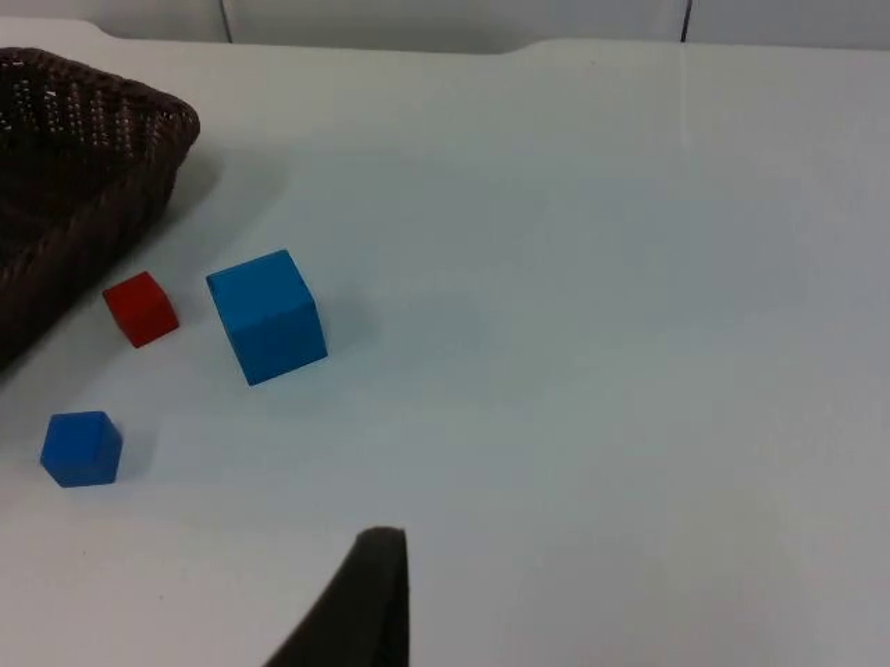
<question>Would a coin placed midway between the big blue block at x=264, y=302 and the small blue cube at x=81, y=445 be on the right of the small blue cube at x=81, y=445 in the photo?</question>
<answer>yes</answer>
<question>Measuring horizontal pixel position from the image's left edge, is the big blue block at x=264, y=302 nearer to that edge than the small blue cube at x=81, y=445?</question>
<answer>no</answer>
